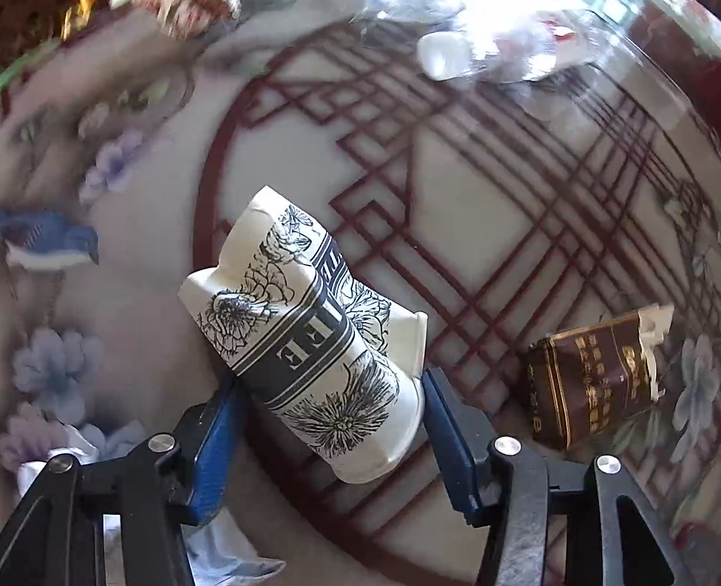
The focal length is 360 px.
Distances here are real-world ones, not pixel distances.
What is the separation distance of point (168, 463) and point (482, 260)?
0.489 feet

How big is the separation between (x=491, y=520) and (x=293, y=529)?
8.6cm

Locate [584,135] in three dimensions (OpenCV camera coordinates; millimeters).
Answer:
(164, -110, 208)

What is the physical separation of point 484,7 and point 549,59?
0.060 meters

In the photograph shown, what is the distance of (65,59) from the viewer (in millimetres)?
182

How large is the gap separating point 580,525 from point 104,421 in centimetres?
17.1

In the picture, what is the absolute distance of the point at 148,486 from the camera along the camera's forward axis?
5.9 cm

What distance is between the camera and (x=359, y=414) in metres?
0.101

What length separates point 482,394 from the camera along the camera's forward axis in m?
0.145

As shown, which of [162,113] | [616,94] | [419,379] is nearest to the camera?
[419,379]

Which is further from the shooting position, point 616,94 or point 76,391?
point 616,94

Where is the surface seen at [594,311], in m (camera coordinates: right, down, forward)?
(0.125, 0.011, 0.164)

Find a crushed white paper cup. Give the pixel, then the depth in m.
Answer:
(307,347), 0.098 m

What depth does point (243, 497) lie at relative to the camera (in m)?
0.121

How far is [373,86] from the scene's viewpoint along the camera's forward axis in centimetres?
19.2

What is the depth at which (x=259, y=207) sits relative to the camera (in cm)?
10.2

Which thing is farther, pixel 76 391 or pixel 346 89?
pixel 346 89

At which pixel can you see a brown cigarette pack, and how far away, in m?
(595, 382), 0.123 m

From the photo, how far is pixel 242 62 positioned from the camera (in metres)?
0.189
